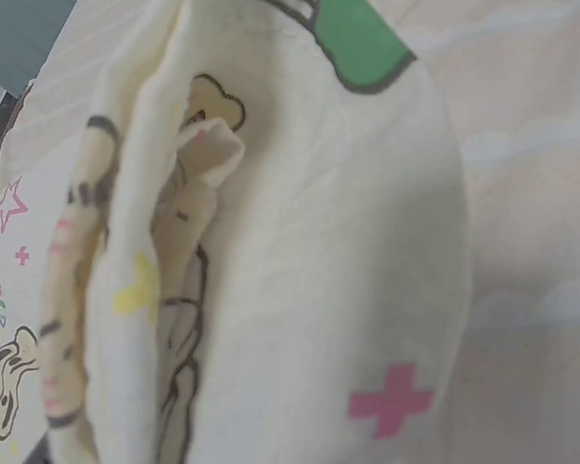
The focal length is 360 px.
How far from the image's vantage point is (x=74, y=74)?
39.8cm

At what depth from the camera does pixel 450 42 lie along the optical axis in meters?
0.200

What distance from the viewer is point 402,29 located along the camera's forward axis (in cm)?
21.5

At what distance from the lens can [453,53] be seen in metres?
0.198

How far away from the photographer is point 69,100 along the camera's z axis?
372 mm

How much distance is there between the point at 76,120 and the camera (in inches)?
13.68

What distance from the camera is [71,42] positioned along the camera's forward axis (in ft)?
1.515

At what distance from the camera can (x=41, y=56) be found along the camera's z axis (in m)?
1.399

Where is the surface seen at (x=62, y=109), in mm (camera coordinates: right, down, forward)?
(-283, -153, 371)

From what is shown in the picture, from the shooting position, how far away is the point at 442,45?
20.1 centimetres

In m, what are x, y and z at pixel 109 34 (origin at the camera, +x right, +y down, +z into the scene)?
(-0.238, -0.277, 0.403)
